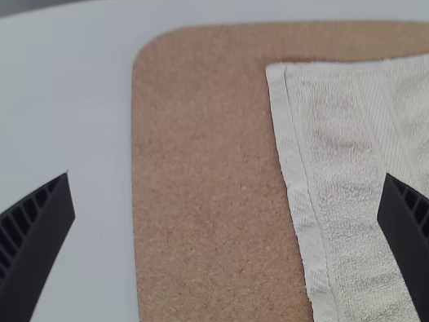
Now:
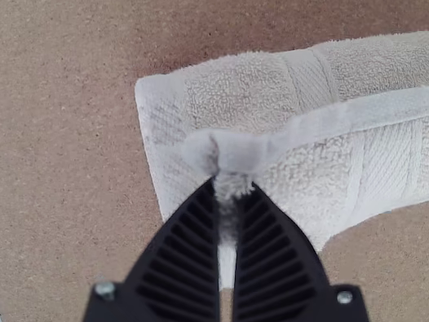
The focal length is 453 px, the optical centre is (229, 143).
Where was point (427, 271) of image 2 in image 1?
out of view
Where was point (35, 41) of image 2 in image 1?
[213, 131]
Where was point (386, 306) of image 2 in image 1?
out of view
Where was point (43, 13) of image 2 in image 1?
[219, 108]
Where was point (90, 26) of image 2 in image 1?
[265, 123]
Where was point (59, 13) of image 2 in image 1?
[235, 109]
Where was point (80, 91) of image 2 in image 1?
[259, 177]
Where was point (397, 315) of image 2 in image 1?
out of view
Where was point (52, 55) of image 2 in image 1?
[231, 144]
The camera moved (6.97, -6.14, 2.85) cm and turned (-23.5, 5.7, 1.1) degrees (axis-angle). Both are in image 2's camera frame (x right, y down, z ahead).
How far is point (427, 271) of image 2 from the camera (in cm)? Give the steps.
Match in image 1: out of view, so can't triangulate
Depth by eye ≈ 24.7 cm
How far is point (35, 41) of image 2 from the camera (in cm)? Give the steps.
Match in image 1: (213, 131)
Lens distortion: too large to triangulate
Depth by eye ≈ 22.3 cm
